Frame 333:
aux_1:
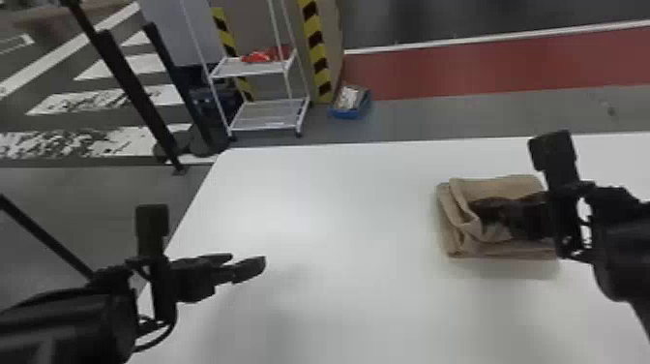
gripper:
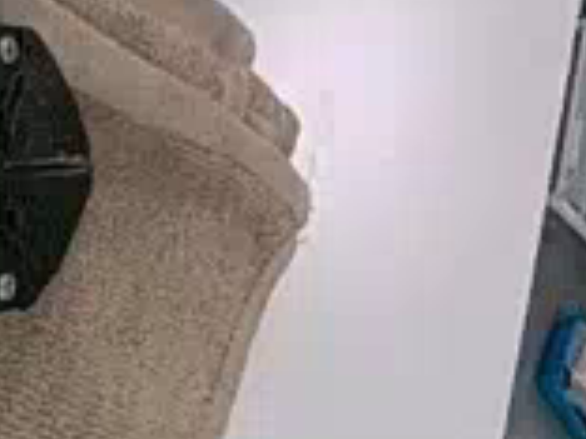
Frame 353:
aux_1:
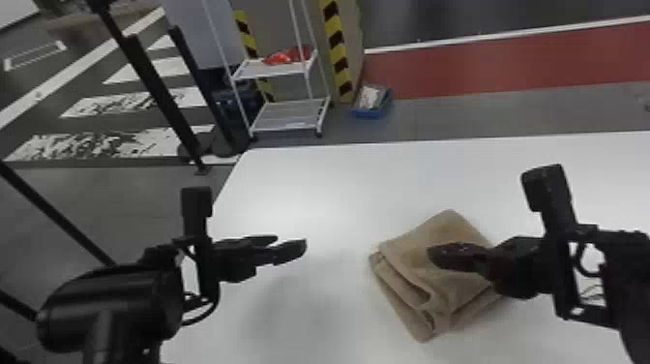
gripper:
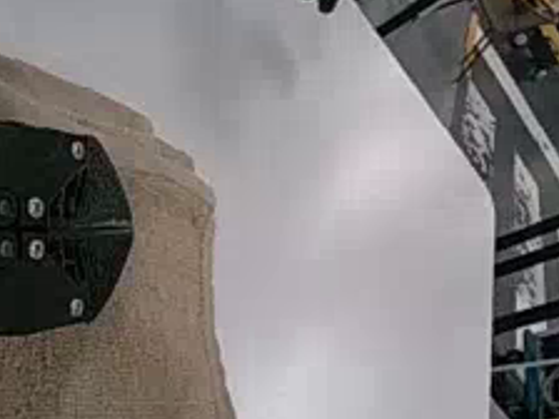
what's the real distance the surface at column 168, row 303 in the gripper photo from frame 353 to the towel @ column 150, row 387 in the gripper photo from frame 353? About 4.1 cm.
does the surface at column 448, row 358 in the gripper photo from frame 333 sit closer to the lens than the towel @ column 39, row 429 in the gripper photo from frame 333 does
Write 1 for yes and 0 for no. 0
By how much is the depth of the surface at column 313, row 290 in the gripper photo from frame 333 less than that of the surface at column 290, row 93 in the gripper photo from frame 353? 16.5 cm.
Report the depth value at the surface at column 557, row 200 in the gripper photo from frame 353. About 470.9 cm.
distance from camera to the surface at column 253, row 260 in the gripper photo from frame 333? About 26.2 cm.
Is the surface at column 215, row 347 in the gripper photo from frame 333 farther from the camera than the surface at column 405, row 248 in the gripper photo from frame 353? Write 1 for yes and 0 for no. 0
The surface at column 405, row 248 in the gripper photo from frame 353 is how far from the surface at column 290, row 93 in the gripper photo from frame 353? About 17.6 cm.
